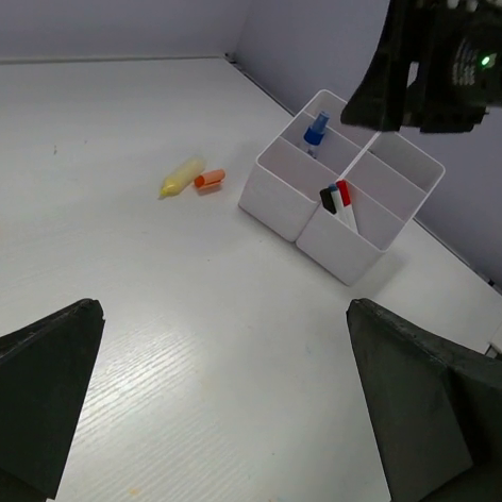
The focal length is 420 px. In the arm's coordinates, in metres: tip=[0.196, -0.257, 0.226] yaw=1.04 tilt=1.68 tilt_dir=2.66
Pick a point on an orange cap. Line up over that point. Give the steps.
Orange cap: pixel (212, 178)
Where the gripper would land: (128, 490)
Gap right in the image ≈ 0.031 m
Gap up in the image ≈ 0.359 m
Image right, in the arm's axes = (cos(yaw), sin(yaw)) = (cos(1.04), sin(1.04)) = (0.506, 0.862)
Image up, in the arm's axes = (-sin(yaw), cos(yaw)) = (-0.862, 0.506)
Move = gap right × image right + gap up × image up = 0.031 × (0.506, 0.862) + 0.359 × (-0.862, 0.506) = (-0.294, 0.208) m
Goal = tip + move = (0.196, -0.257) + (-0.294, 0.208) = (-0.098, -0.049) m
Length of the move = √((-0.294)² + 0.208²) = 0.360 m
Lined up before the move (within 0.02 m)? 0.360 ≥ 0.02, so no
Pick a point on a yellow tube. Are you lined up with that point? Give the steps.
Yellow tube: pixel (193, 167)
Where the gripper would land: (128, 490)
Gap right in the image ≈ 0.006 m
Gap up in the image ≈ 0.379 m
Image right, in the arm's axes = (cos(yaw), sin(yaw)) = (cos(1.04), sin(1.04)) = (0.506, 0.862)
Image up, in the arm's axes = (-sin(yaw), cos(yaw)) = (-0.862, 0.506)
Move = gap right × image right + gap up × image up = 0.006 × (0.506, 0.862) + 0.379 × (-0.862, 0.506) = (-0.324, 0.197) m
Goal = tip + move = (0.196, -0.257) + (-0.324, 0.197) = (-0.128, -0.060) m
Length of the move = √((-0.324)² + 0.197²) = 0.379 m
Lined up (within 0.02 m)? 0.379 ≥ 0.02, so no
